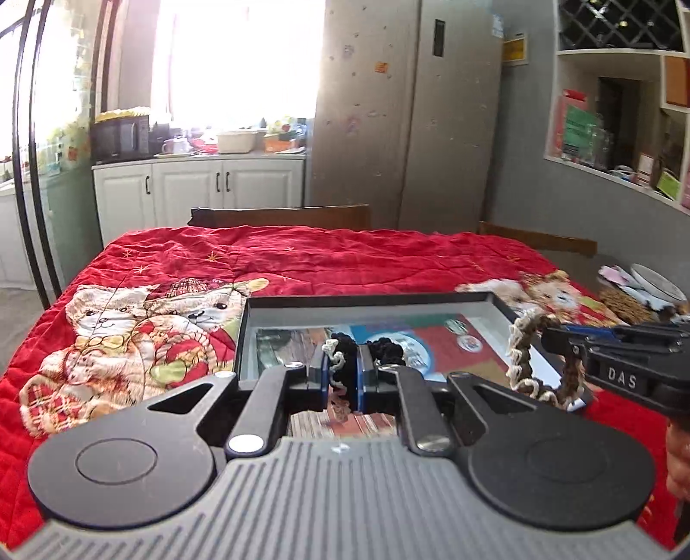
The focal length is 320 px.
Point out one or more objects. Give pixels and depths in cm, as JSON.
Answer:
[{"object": "open black box", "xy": [371, 300], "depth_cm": 37.3}]

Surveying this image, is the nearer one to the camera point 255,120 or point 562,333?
point 562,333

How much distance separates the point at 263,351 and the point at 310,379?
0.734 ft

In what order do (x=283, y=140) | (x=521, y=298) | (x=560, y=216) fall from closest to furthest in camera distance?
(x=521, y=298) < (x=560, y=216) < (x=283, y=140)

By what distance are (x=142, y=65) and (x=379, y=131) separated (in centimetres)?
174.3

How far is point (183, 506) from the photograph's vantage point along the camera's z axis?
3.9 centimetres

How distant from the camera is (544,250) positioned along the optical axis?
0.759 m

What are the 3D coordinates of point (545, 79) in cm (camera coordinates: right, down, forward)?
(93.5, -89.4, 105.2)

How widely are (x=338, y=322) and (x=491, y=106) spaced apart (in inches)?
59.80

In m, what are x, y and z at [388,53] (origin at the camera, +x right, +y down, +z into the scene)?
(0.207, -0.976, 1.171)

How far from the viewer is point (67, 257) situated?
4.831 feet

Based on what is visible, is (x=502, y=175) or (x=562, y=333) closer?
(x=562, y=333)

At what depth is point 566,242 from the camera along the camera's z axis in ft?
2.721

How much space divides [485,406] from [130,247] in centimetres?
61.2

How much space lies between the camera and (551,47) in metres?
0.952

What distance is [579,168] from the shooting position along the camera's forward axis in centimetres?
96.5

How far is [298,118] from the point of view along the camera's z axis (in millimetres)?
1817

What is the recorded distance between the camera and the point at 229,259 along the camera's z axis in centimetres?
49.8
